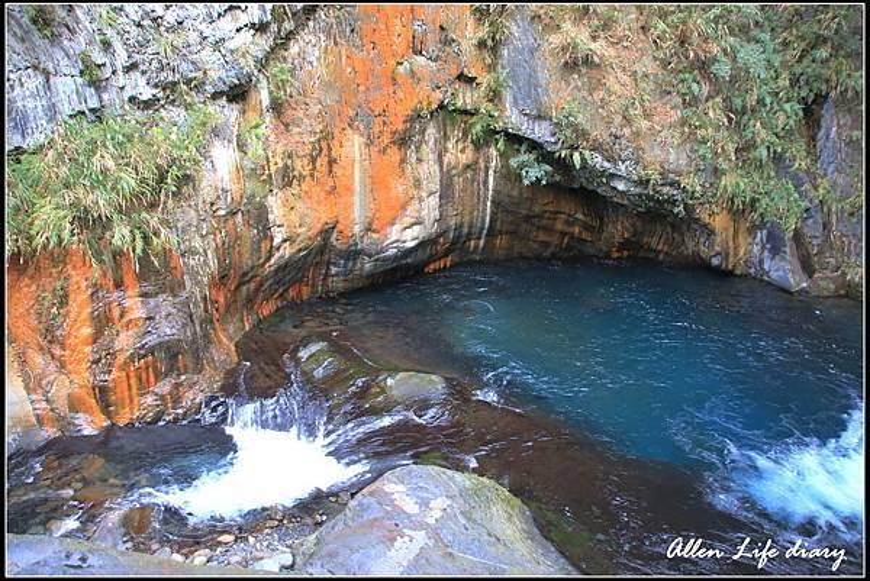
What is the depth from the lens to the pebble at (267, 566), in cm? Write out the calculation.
Edges: (254, 563), (280, 567)
Actual span across the view ≈ 18.8 cm
Span in pixels = √((280 − 254)² + (567 − 563)²) = 26 px
Focal length ≈ 640 px
Depth = focal length × actual span ÷ span in pixels = 640 × 18.8 ÷ 26 = 462.8 cm
